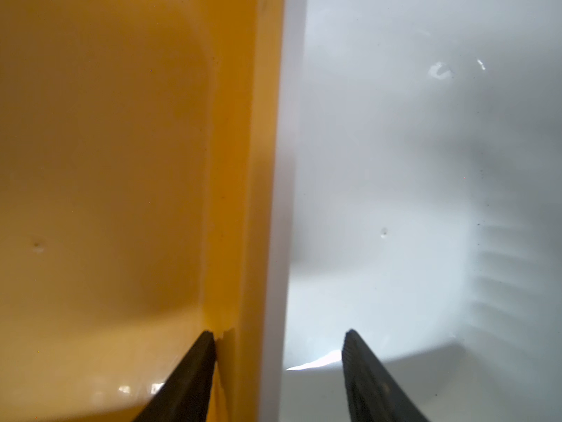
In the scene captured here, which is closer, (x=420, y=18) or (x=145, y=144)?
(x=145, y=144)

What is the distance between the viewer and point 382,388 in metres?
0.067

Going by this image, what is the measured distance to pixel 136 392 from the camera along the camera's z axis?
0.354 feet

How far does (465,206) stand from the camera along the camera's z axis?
0.138 metres

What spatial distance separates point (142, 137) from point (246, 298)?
0.080m

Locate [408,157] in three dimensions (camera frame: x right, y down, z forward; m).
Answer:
(0.072, -0.028, 0.134)

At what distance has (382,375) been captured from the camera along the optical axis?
72 mm

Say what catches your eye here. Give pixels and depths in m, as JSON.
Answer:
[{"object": "white tub", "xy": [417, 183], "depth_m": 0.136}, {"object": "yellow tub", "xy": [89, 183], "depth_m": 0.096}]

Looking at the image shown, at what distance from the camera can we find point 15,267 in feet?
0.301

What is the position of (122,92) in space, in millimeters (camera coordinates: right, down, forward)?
(-65, -46, 96)

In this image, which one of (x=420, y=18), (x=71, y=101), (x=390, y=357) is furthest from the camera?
(x=390, y=357)

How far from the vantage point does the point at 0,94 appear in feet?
0.286

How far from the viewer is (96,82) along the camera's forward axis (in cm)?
9.4

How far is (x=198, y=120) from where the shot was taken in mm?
104

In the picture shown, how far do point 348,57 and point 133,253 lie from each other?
0.134 metres

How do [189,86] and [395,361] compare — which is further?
[395,361]

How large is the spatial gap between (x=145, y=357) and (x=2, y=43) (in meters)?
0.129
